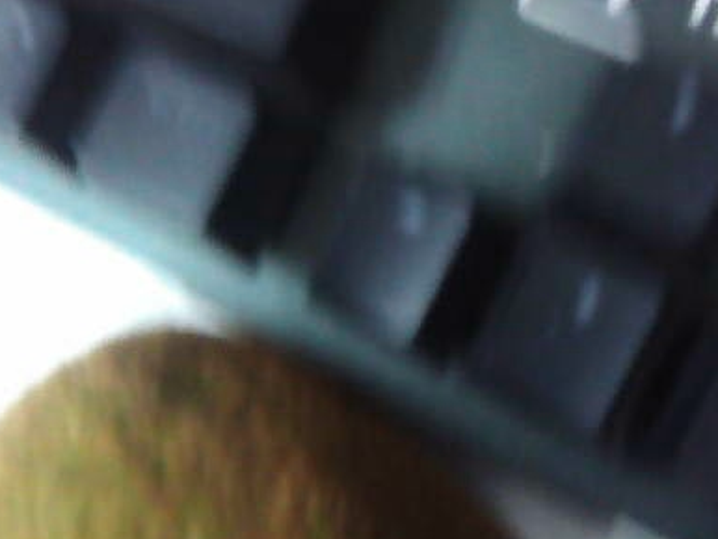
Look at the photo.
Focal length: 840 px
Q: is the camera less than 0.19 m away from pixel <611, 426>
[a] No
[b] Yes
A: [b]
Q: I'd like the distance from the camera to pixel <426, 13>.
[a] 0.09 m
[b] 0.21 m
A: [a]
Q: Is the kiwi near <244, 536> in excess of 0.17 m from the lens?
[a] No
[b] Yes
A: [a]
Q: What's the distance from my viewpoint to pixel <462, 292>?
[a] 0.04 m
[b] 0.09 m
[c] 0.01 m
[d] 0.02 m
A: [b]
Q: Distance of pixel <305, 463> from camera < 0.2 m?
[a] No
[b] Yes
A: [b]
Q: How far into the scene is pixel <661, 324>, counting from the camera?
[a] 0.09 m
[b] 0.55 m
[c] 0.16 m
[d] 0.29 m
A: [a]
